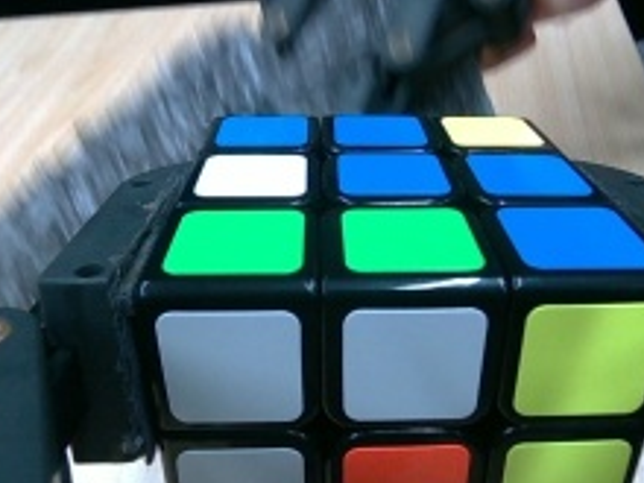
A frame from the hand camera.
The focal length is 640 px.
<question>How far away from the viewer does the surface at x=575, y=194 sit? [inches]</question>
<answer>3.4 in</answer>
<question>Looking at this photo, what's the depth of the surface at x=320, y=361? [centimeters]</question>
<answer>7.3 cm</answer>
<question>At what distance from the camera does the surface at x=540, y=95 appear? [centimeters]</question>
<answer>35.6 cm</answer>
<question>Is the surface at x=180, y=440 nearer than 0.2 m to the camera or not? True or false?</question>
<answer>True</answer>
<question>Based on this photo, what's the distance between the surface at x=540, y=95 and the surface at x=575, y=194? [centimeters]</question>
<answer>29.3 cm</answer>
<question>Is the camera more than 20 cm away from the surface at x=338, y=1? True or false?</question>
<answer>False</answer>
